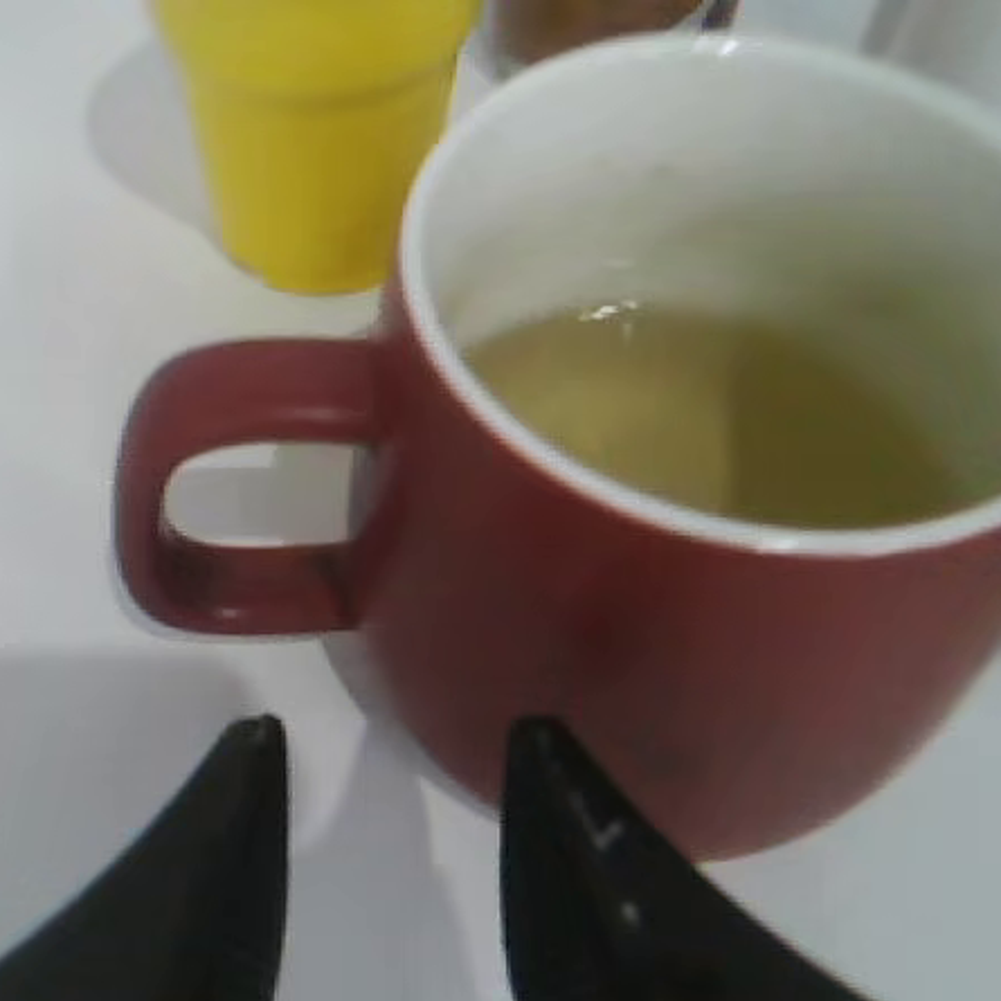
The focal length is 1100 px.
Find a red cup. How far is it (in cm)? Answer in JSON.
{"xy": [750, 669], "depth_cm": 11.6}
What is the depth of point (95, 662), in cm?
18.4
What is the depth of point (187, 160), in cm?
25.7
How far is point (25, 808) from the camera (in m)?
0.170
